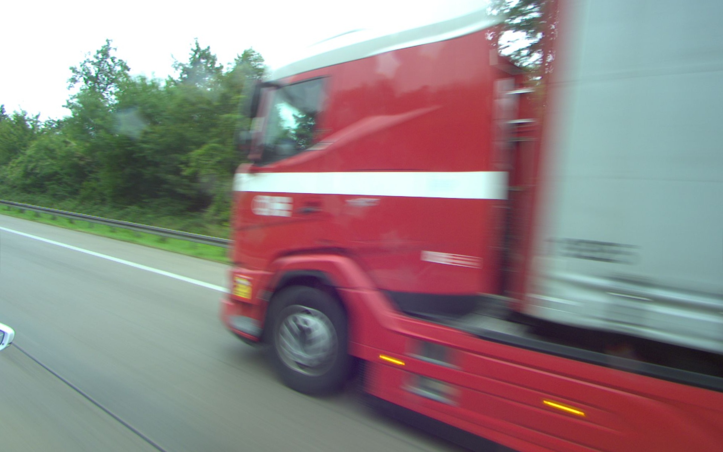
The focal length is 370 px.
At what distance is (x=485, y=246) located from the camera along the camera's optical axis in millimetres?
2686

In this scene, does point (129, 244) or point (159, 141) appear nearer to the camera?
point (129, 244)

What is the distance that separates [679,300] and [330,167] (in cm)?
264

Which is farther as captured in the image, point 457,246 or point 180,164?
point 180,164

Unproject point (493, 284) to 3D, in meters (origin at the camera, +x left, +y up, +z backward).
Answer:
(-0.92, -0.33, -2.64)

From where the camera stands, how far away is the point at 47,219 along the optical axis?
20654mm

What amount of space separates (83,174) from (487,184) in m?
35.6

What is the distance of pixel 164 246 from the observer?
14497 millimetres

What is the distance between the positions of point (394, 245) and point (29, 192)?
40.1 meters

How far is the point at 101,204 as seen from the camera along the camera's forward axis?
90.9ft

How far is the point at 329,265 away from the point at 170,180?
2288cm

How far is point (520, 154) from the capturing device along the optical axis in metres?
2.60

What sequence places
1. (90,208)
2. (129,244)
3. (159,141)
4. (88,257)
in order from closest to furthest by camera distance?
1. (88,257)
2. (129,244)
3. (159,141)
4. (90,208)

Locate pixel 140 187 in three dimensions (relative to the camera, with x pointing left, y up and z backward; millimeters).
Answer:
(16395, 3427, -27345)

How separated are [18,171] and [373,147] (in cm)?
4018

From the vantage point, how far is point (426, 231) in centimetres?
289

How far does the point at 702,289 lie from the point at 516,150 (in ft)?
4.27

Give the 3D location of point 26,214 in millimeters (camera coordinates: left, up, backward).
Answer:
(20008, 1269, -22106)

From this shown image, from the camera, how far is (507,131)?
2.66m

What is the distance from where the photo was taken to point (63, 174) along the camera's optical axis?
97.8 feet

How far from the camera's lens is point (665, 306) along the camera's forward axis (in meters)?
2.12

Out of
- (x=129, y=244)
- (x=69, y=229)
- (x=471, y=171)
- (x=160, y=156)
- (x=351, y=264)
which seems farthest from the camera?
(x=160, y=156)

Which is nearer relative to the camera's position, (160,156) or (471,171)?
(471,171)
